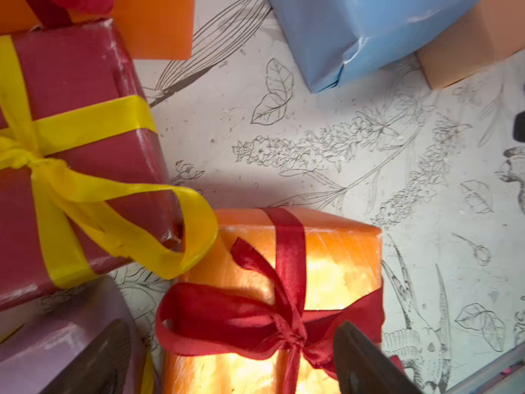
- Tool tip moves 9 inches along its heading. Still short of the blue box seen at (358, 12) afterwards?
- nope
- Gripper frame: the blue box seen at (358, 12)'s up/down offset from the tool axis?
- 4.3 inches up in the tool frame.
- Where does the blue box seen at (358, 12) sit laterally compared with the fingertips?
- 3.5 inches right, approximately.
